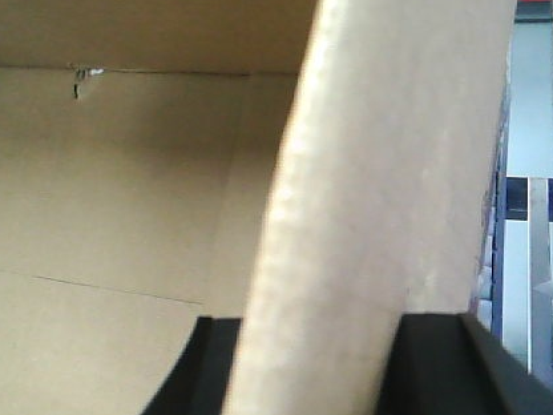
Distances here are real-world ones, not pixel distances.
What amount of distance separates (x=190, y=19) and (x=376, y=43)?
239 millimetres

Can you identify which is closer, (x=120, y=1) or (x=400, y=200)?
(x=400, y=200)

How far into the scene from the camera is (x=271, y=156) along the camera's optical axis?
1.179ft

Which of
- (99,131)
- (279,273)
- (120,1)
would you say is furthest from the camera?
(99,131)

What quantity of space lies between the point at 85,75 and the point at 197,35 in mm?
113

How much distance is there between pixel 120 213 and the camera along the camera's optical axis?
15.05 inches

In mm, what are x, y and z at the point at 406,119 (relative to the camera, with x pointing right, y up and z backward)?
(20, 14, -102)

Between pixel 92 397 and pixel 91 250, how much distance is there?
79mm

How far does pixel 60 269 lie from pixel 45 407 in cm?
7.4

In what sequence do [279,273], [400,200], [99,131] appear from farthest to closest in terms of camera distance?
[99,131], [400,200], [279,273]

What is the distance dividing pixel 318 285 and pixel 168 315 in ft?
0.949

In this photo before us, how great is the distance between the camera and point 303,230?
3.01 inches

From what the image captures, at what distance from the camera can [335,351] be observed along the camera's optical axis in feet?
0.263

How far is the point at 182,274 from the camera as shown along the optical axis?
1.176ft

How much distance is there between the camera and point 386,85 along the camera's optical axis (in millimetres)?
92

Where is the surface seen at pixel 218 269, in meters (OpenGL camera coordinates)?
(-0.030, -0.032, -0.351)

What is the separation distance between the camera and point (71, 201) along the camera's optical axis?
397 millimetres

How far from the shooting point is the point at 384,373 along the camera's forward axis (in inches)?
3.99

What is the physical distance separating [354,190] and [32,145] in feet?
1.220

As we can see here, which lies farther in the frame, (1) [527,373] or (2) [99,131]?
(2) [99,131]

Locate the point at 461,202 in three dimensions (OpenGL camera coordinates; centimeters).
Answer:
(4.8, 0.1, -16.8)

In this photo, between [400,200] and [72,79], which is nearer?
[400,200]

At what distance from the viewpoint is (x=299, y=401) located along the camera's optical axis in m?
0.074
